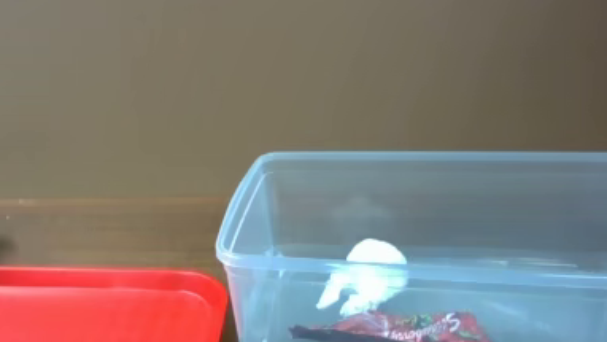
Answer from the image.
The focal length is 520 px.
(1) Give me the range from the camera to the spot at pixel (x=65, y=280). Answer in a sentence.
Solution: I'd say 44 centimetres.
(2) At what distance from the camera does the spot at pixel (x=361, y=45) appear? Tell me briefly.
Solution: Close to 57 centimetres.
(3) Of the two, the spot at pixel (x=289, y=237) and the spot at pixel (x=493, y=59), which one is farther back? Answer in a sentence.
Solution: My answer is the spot at pixel (x=493, y=59).
